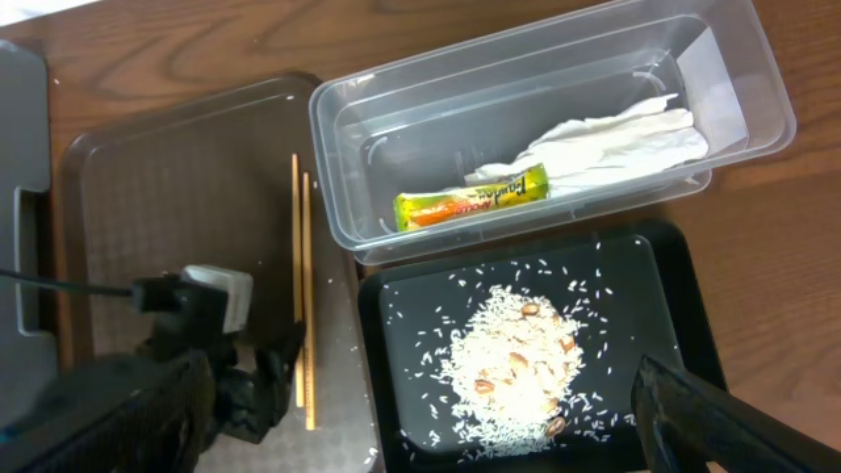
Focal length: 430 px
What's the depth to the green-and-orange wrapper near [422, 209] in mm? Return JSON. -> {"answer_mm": 371}
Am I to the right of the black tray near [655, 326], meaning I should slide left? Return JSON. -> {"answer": false}
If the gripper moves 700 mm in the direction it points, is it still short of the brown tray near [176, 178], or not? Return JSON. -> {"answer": false}
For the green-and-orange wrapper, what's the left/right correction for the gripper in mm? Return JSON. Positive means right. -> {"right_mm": 3}
